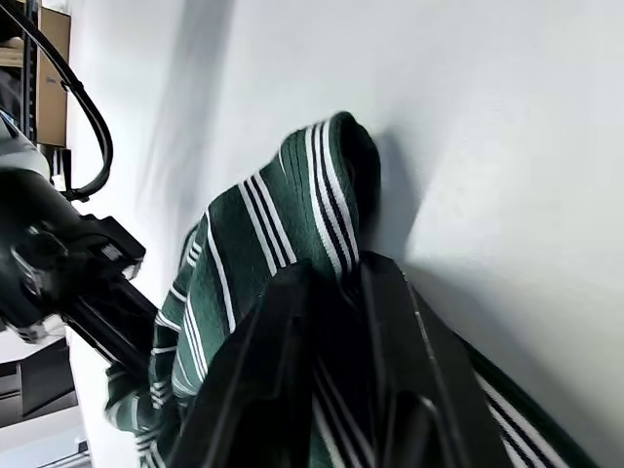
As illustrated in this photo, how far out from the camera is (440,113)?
0.277 ft

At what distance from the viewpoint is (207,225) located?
0.119 m

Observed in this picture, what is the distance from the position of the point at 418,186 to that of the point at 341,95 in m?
0.049

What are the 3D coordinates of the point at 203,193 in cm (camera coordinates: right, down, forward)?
(-7.9, -3.7, 19.8)

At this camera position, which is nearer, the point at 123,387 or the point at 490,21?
the point at 490,21

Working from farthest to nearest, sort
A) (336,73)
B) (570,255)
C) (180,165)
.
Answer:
(180,165) > (336,73) > (570,255)

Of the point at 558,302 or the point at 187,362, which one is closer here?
the point at 558,302

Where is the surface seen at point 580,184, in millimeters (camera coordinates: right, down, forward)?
(56, -14, 64)

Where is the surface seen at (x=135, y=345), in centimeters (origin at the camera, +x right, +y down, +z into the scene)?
(-9.5, 4.9, 15.0)

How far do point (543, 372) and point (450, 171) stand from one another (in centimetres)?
5.4

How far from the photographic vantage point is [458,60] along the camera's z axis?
0.265 feet

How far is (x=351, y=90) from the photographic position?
0.353 ft

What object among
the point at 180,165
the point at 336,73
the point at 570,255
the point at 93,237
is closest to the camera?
the point at 570,255

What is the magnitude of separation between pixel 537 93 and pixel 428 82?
2.9 cm

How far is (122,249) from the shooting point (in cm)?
16.8

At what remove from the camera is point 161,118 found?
0.245 m

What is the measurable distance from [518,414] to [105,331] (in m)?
0.174

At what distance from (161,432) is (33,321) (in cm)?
8.2

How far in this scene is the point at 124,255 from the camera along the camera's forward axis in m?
0.167

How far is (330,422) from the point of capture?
7.9 centimetres

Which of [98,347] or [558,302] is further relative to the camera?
[98,347]

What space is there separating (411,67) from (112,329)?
0.175 meters

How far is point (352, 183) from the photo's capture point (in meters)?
0.093
